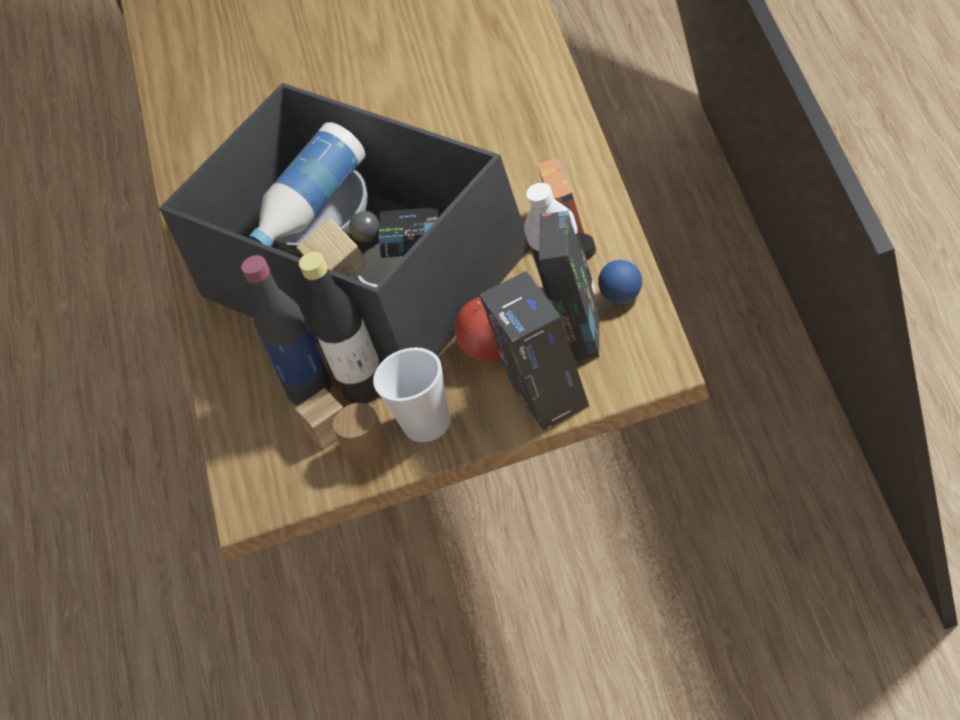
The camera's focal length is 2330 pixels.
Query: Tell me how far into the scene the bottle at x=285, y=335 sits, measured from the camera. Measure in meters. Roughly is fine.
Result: 2.9m
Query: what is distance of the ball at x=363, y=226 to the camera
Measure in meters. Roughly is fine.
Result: 3.0m
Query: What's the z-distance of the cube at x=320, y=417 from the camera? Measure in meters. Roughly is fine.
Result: 2.9m
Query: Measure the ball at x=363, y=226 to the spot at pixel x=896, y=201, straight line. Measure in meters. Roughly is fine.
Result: 1.2m
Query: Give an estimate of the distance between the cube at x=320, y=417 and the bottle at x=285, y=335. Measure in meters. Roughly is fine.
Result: 0.1m
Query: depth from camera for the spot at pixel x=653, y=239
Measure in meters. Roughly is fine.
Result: 3.9m
